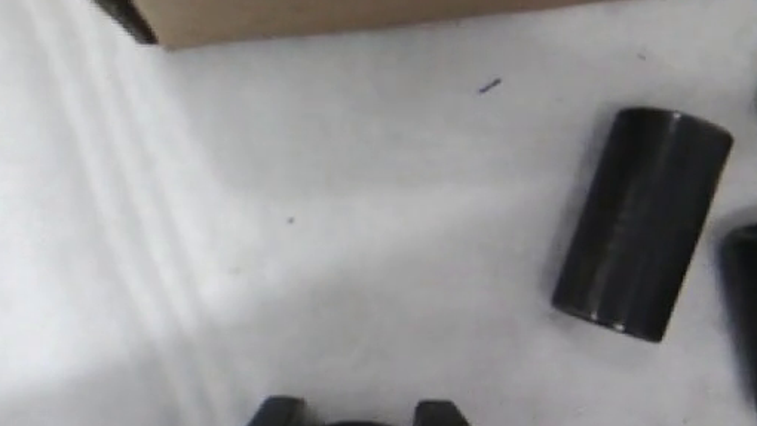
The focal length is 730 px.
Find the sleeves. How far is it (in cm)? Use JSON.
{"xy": [644, 223], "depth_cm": 11.0}
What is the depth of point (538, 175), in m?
0.121
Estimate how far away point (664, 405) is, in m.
0.128
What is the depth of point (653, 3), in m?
0.120
